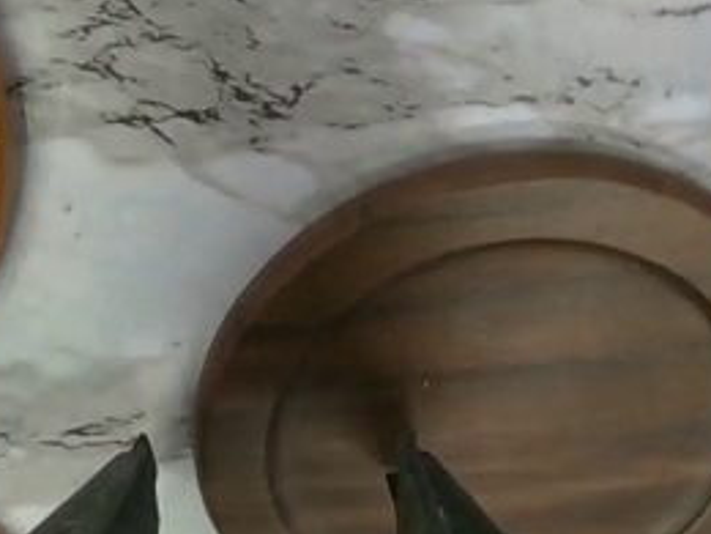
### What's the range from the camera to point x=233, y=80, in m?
0.130m

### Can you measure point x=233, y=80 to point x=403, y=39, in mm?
21mm

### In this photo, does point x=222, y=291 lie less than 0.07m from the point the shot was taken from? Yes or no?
no

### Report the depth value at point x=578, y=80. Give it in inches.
5.3in

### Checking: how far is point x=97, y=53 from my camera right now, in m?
0.127m

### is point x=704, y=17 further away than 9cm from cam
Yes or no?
yes

